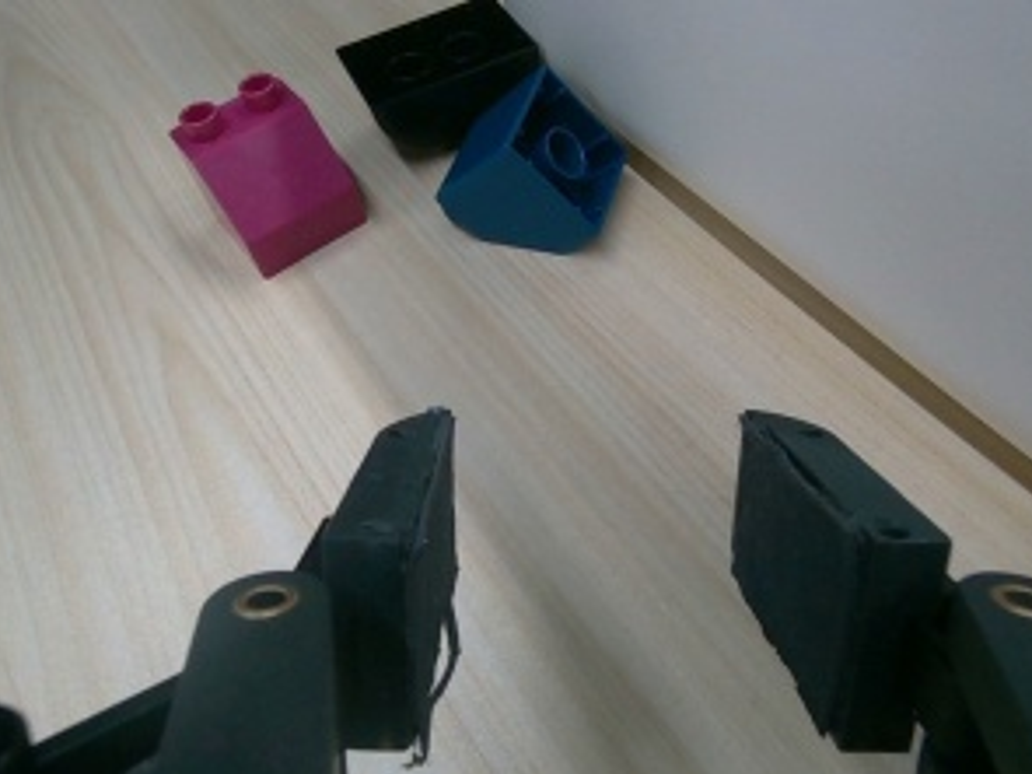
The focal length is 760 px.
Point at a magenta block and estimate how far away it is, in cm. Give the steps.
Position in the image: (250, 141)
Opposite edges: (227, 102), (321, 245)
Size in pixels = √((321 − 227)² + (245 − 102)²) = 171 px
Actual size ≈ 4.1 cm
Distance from the camera = focal length × actual size / size in pixels = 760 × 4.1 / 171 = 18.2 cm
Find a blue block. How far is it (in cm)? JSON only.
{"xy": [529, 183], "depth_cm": 17.6}
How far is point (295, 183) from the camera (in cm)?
18.9
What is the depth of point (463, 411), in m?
0.171
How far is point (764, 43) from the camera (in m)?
0.141
